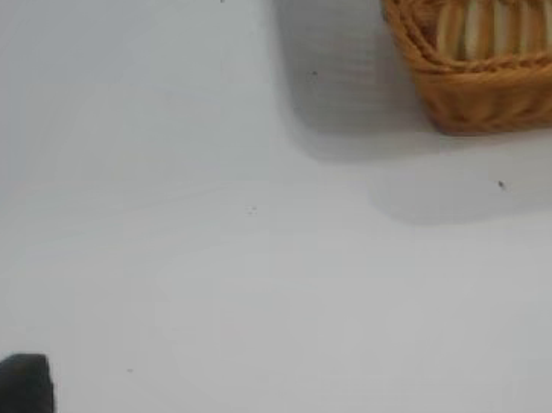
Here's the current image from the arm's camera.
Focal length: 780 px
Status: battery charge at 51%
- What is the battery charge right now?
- 51%
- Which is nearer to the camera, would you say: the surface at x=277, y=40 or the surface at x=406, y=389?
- the surface at x=406, y=389
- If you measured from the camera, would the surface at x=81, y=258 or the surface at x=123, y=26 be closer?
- the surface at x=81, y=258
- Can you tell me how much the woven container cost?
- No, I can't tell its price from a photo.
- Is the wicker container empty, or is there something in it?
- It isn't empty; it has some long, light-brown items in it.
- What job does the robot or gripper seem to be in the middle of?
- Possibly picking or placing food items
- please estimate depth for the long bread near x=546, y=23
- 48.8cm
